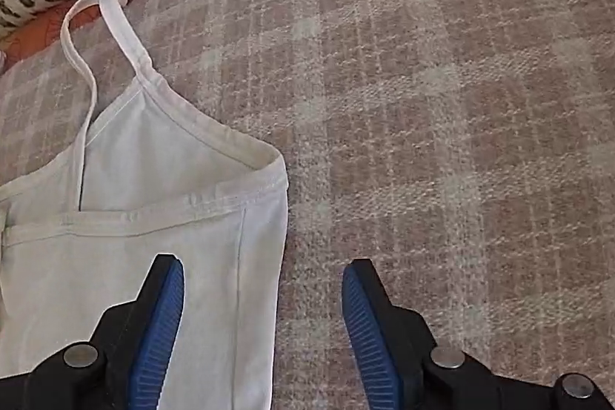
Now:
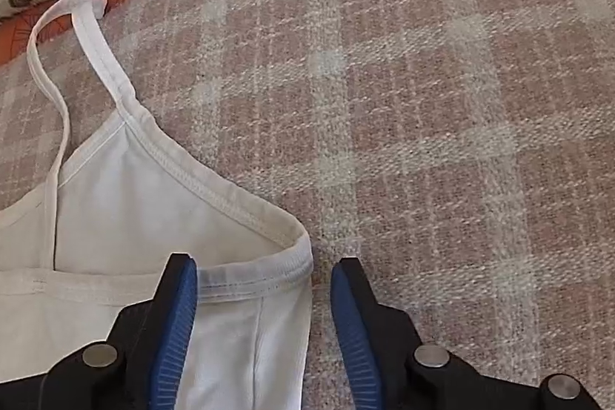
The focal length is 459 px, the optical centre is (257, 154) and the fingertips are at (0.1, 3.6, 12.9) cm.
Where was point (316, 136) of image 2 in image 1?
[296, 85]
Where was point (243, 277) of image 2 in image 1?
[229, 192]
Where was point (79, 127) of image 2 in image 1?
[105, 96]
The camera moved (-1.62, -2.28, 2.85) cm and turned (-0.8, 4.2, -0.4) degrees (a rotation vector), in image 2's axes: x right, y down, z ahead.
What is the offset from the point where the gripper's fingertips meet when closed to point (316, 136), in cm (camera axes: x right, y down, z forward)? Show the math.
In image 1: (296, 85)
Lens distortion: small
Corrected for the turn = (296, 85) rotated by (0.8, -4.2, 0.4) degrees = (263, 79)
Shift in y = 79 - 136 = -57 px
Pixels from centre = 79 - 154 = -75 px
Depth = (focal length · move down - pixels from centre · move ahead) / shift = (459 · (-2.28) - (-75) · 2.85) / (-57) = (-1046.52 - (-213.75)) / (-57) = -832.77 / (-57) = 14.6 cm
Right of the camera = (x - centre x) · depth / focal length = (316 - 257) · 14.6 / 459 = 1.9 cm
Down from the camera = (y - centre y) · depth / focal length = (136 - 154) · 14.6 / 459 = -0.6 cm
Offset = (right, down, depth) - fingertips = (1.9, -0.6, 14.6) - (0.1, 3.6, 12.9) = (1.8, -4.2, 1.7) cm
Between the fingers? no
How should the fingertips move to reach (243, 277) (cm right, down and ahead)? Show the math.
In image 1: (229, 192)
Lens distortion: small
Corrected for the turn = (229, 192) rotated by (0.8, -4.2, 0.4) degrees = (195, 185)
Shift in y = 185 - 277 = -92 px
Pixels from centre = 185 - 154 = 31 px
Depth = (focal length · move down - pixels from centre · move ahead) / shift = (459 · (-2.28) - 31 · 2.85) / (-92) = (-1046.52 - 88.35) / (-92) = -1134.87 / (-92) = 12.3 cm
Right of the camera = (x - centre x) · depth / focal length = (243 - 257) · 12.3 / 459 = -0.4 cm
Down from the camera = (y - centre y) · depth / focal length = (277 - 154) · 12.3 / 459 = 3.3 cm
Offset = (right, down, depth) - fingertips = (-0.4, 3.3, 12.3) - (0.1, 3.6, 12.9) = (-0.5, -0.3, -0.6) cm
Between the fingers? yes
